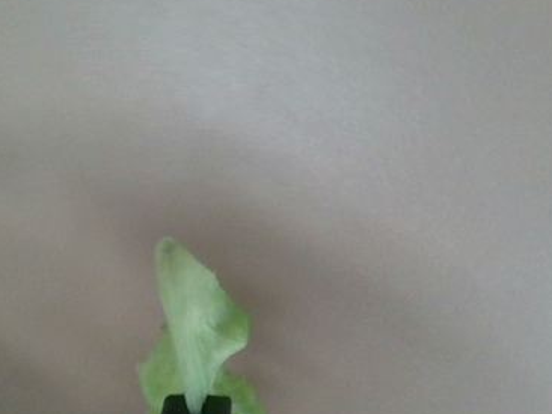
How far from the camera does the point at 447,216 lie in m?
0.30

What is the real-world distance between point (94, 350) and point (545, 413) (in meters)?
0.24

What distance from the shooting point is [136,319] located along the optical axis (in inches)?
11.84

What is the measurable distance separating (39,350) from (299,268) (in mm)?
144

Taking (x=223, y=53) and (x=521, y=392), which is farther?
(x=521, y=392)

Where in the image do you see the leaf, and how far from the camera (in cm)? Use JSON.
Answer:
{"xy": [190, 322], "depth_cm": 15.5}

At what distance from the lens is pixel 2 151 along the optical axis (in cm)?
28.6

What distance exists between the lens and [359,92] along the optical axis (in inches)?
11.55

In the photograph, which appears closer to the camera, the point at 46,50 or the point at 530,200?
the point at 46,50

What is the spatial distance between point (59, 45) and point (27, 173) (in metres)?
0.07

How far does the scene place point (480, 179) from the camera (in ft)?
0.99

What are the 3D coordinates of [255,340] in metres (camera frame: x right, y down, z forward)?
(-0.011, 0.071, 0.306)

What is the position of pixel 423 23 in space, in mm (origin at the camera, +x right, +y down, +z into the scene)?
(71, -90, 291)

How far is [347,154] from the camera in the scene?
11.68 inches

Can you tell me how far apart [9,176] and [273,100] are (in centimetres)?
13.9

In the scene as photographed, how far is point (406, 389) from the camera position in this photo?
0.32m

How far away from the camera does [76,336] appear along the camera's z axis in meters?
0.30
